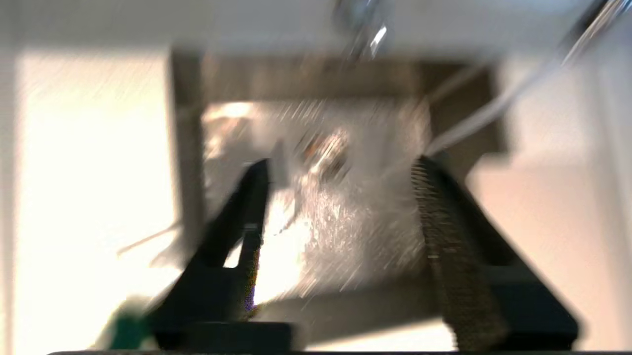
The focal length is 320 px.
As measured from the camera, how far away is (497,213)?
497 mm

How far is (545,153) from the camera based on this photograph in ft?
1.746

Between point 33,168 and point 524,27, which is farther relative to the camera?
point 524,27

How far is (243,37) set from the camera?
440 mm

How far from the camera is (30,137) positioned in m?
0.362

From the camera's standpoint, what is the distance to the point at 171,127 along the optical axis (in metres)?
0.406

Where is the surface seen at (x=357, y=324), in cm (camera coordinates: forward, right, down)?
(45.0, 6.1, 19.9)

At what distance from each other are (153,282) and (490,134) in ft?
1.805

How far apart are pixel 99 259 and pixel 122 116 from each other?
172mm

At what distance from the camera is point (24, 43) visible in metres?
0.370

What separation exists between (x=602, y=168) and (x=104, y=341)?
0.770 m

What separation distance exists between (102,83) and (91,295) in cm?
25.3

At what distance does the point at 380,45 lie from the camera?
1.594 ft

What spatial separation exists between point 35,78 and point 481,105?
0.638 meters

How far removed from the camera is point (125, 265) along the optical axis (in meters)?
0.375

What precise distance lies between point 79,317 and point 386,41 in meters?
0.544

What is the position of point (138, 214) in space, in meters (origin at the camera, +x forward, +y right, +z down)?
(0.384, -0.211, 0.037)

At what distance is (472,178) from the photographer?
495mm

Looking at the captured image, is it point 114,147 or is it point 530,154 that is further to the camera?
point 530,154

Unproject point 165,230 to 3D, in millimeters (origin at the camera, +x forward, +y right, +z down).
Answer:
(390, -181, 58)

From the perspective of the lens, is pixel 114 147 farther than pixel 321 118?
No
